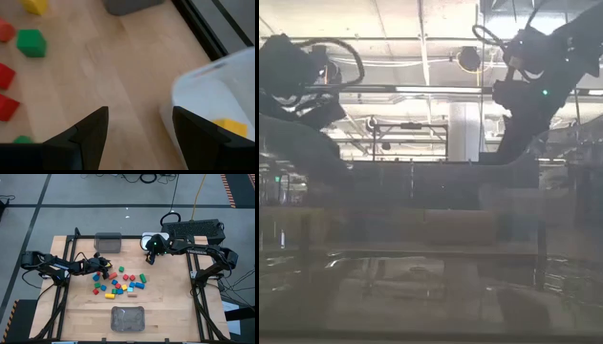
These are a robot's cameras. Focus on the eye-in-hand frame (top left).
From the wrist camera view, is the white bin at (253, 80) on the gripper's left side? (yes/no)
No
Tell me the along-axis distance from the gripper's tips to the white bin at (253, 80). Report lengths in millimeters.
The forward offset of the white bin at (253, 80) from the gripper's fingertips along the approach axis is 93 millimeters.
